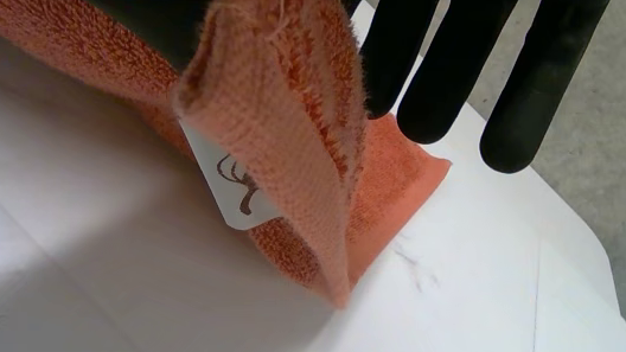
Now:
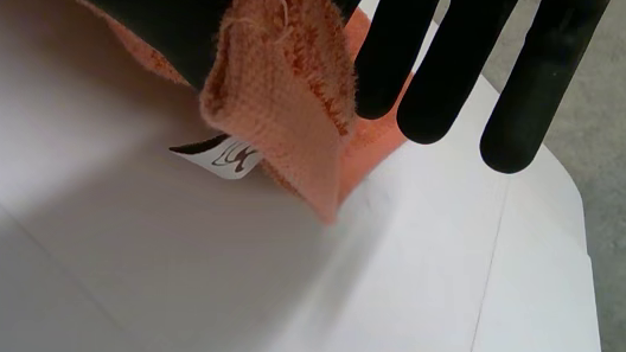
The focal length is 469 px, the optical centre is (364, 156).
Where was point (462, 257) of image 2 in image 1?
[509, 333]
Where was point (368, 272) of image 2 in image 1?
out of view
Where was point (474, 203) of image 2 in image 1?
[512, 274]
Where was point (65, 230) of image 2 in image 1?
[169, 346]
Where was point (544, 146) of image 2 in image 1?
[566, 204]
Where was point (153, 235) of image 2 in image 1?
[242, 342]
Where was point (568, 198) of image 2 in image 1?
[595, 257]
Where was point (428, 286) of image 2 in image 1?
out of view
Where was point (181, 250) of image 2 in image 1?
out of view
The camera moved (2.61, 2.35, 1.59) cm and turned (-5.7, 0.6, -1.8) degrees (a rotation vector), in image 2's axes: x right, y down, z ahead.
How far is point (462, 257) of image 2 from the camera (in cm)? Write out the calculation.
Same point in image 1: (509, 333)
Lens distortion: small
Without the rotation = (509, 333) rotated by (5.7, -0.6, 1.8) degrees = (494, 285)
Disparity in x = 494 - 462 = 32 px
Pixels from centre = 494 - 364 = 130 px
Depth = (focal length * move right - pixels from centre * move ahead) / disparity = (469 * 2.61 - 130 * 1.59) / 32 = (1224.09 - 206.7) / 32 = 1017.39 / 32 = 31.8 cm
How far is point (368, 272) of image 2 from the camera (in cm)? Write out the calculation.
Same point in image 1: out of view, so can't triangulate
Depth by eye ≈ 23.8 cm
